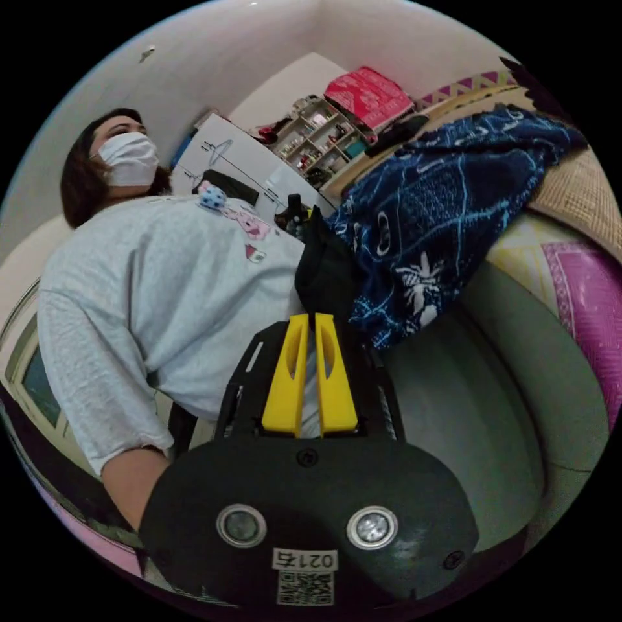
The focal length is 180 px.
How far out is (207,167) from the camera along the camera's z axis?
185.0 cm

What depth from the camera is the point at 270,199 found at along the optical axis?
7.494 ft

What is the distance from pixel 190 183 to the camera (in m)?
1.97

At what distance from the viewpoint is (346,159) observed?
7.364 ft

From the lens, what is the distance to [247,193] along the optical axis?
7.075 feet

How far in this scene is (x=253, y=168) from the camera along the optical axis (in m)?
1.96

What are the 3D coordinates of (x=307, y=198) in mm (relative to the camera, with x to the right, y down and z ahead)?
(-77, -1638, 2277)

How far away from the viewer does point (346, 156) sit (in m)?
2.21

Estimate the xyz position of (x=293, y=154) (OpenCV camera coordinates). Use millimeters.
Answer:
(-315, -2561, 2250)

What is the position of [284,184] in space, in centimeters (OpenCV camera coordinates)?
(-39.9, -180.8, 214.3)

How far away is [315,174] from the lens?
207.6 centimetres

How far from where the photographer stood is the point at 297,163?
2.39 m
